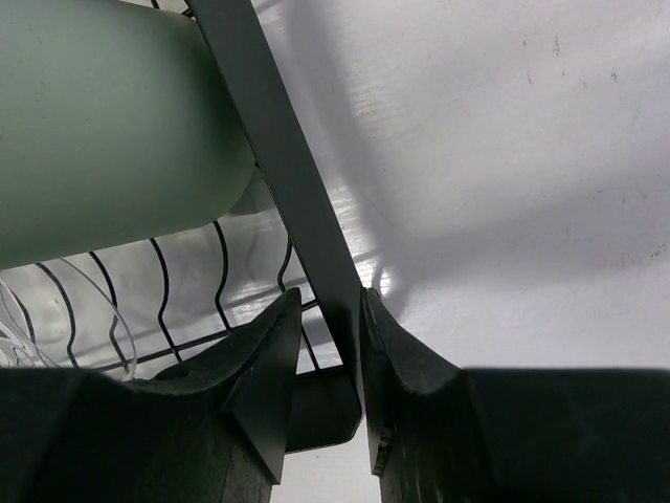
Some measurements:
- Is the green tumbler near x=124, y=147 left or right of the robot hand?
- I'd say left.
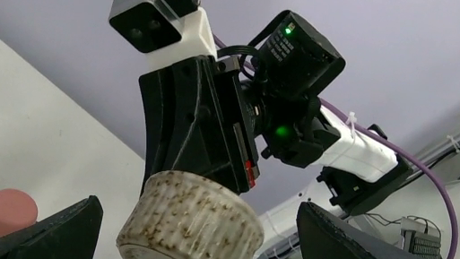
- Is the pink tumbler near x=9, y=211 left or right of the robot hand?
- I'd say left.
